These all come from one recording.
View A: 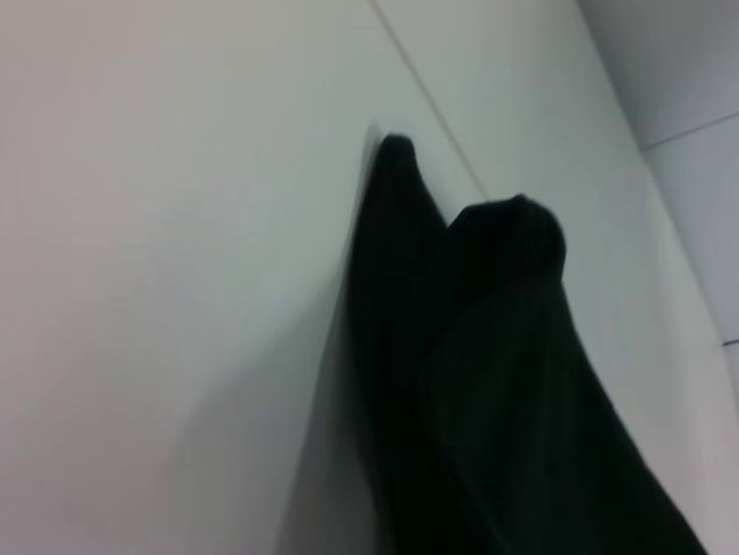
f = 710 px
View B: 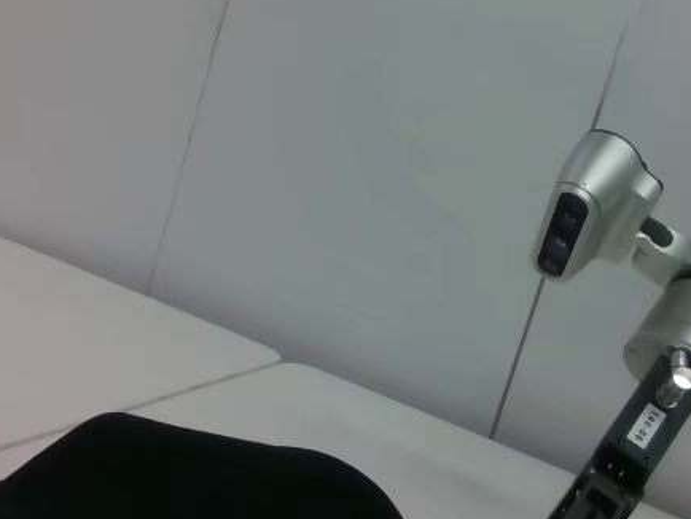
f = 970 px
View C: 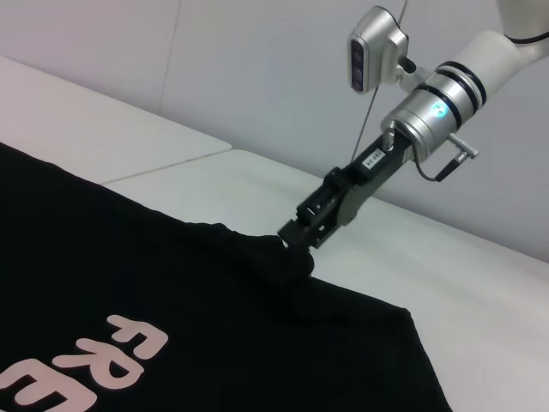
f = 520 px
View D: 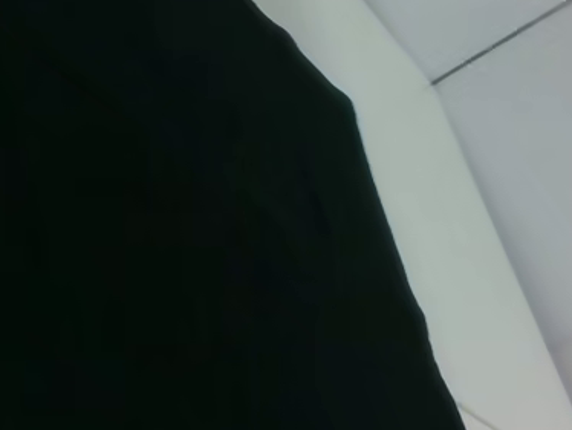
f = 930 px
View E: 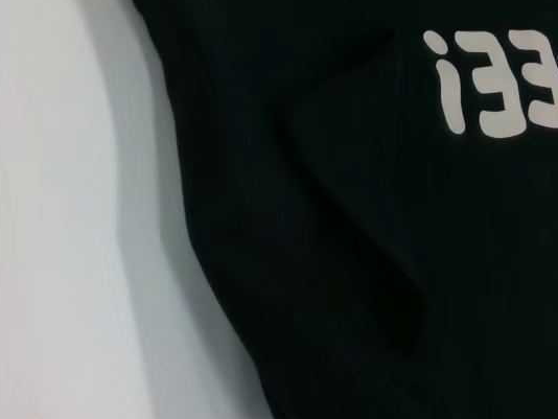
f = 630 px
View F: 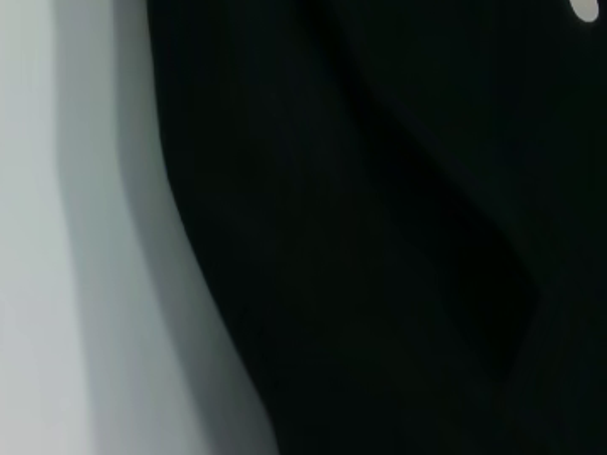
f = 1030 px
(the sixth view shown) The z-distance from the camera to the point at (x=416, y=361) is 0.214 m.
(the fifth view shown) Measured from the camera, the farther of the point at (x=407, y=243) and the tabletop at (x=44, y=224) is the point at (x=407, y=243).
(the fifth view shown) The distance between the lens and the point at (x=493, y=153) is 0.290 m.
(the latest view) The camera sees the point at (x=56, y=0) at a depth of 0.201 m.
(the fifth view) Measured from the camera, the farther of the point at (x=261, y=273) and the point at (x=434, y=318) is the point at (x=434, y=318).
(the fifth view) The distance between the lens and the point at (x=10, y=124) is 0.186 m.
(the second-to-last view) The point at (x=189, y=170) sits 0.205 m from the camera.
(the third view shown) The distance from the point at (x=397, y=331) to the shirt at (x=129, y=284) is 0.230 m.
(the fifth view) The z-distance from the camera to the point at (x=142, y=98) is 0.211 m.
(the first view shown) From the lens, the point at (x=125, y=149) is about 0.167 m away.
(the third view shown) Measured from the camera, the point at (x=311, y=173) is 0.928 m away.
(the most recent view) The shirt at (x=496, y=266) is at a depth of 0.229 m.
